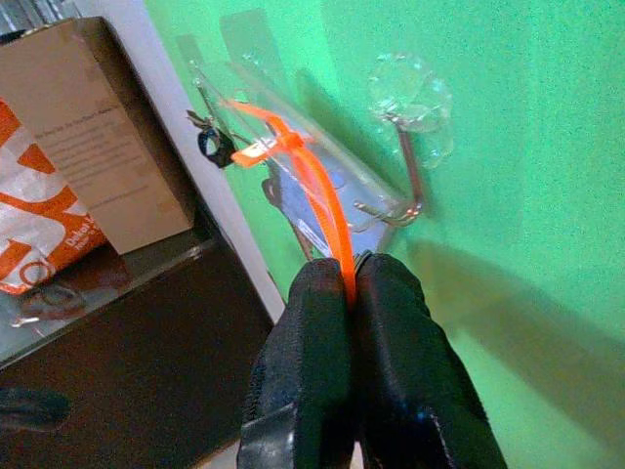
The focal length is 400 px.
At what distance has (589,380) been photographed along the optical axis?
84 millimetres

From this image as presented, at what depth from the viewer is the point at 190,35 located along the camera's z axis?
0.221m

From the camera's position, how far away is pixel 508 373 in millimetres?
108

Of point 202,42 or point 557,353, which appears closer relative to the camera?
point 557,353

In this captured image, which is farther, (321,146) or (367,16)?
(321,146)

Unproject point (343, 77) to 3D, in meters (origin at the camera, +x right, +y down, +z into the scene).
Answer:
(0.009, -0.042, 0.109)

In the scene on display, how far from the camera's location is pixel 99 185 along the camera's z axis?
75.5 cm

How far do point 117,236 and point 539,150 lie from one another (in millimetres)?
863

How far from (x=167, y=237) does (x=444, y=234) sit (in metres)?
0.795

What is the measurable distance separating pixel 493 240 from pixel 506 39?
0.042m

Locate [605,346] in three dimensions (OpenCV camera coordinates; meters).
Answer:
(0.057, 0.022, 0.076)

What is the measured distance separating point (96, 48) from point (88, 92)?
74mm

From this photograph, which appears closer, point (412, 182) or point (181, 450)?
point (412, 182)

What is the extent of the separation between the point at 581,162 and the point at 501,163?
15 mm

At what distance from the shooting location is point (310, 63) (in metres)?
0.121

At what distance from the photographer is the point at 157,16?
270mm

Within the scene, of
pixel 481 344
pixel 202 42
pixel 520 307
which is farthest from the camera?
pixel 202 42

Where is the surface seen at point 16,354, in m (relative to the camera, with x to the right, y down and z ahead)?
(-0.543, 0.225, 0.723)

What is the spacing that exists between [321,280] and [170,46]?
0.860 feet

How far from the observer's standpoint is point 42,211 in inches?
30.88

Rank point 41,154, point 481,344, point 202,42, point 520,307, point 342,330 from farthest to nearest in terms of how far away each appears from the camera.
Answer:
point 41,154, point 202,42, point 481,344, point 520,307, point 342,330

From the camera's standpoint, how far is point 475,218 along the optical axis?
0.293ft

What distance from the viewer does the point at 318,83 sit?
0.123 m
